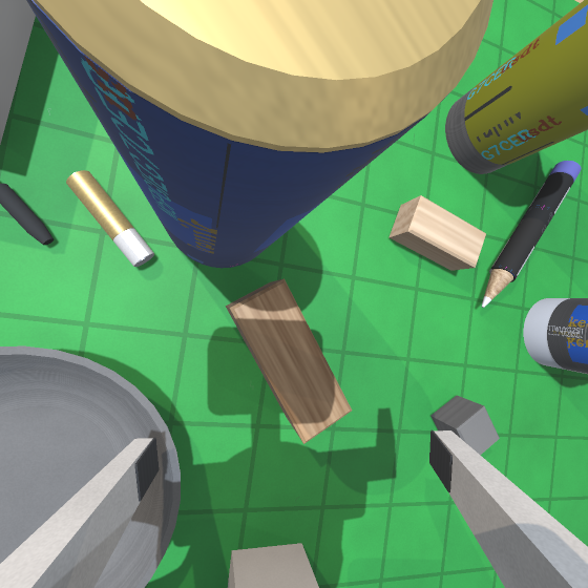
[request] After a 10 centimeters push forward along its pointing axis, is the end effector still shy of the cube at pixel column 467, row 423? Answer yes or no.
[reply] No
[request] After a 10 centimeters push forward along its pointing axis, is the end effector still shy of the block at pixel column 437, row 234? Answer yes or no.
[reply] No
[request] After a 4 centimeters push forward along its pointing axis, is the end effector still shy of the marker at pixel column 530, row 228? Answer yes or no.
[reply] Yes
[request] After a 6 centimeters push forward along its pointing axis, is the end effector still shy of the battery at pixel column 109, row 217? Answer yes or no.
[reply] No
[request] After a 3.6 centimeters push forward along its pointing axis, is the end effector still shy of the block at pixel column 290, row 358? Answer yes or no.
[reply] No
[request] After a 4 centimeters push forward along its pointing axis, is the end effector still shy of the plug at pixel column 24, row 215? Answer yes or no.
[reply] No
